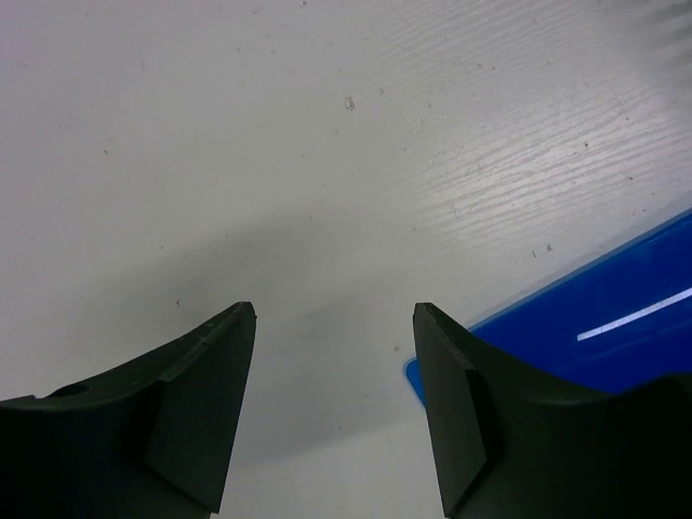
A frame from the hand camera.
### Is pixel (449, 409) set back farther from the camera than pixel (664, 204)?
Nope

### Next, the distance between pixel (449, 409) and pixel (30, 212). Roughly is fine. Answer in a sentence.
The segment joining pixel (449, 409) and pixel (30, 212) has a length of 25 centimetres.

### So how far away from us is pixel (30, 212) in this picture? Roughly is fine. Answer in a sentence.
The distance from the camera to pixel (30, 212) is 23 centimetres.

### In this photo, does pixel (182, 136) lie less than 50 centimetres from the point the shot was taken from?
Yep

### how far between pixel (612, 80) and pixel (182, 136)
Roughly is fine. Answer in a sentence.
The estimated distance from pixel (182, 136) to pixel (612, 80) is 22 centimetres.

